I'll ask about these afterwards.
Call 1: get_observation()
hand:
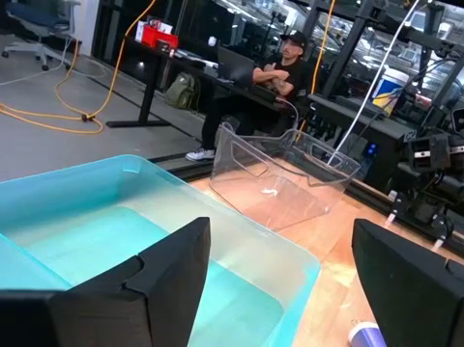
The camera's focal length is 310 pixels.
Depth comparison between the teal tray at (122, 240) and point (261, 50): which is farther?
point (261, 50)
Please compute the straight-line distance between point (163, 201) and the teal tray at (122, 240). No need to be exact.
0.07 m
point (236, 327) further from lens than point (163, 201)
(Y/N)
N
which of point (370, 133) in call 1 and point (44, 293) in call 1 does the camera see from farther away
point (370, 133) in call 1
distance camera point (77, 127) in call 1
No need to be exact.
2.66 m
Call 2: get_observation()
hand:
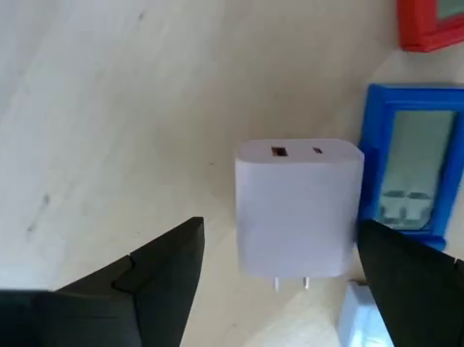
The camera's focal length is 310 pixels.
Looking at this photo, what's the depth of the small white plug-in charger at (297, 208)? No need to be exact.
0.10 m
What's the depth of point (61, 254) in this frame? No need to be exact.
0.14 m
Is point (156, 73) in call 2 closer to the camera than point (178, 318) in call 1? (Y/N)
N
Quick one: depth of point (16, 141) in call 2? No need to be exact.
0.12 m
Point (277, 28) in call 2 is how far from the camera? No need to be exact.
0.10 m
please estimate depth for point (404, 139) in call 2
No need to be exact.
0.11 m
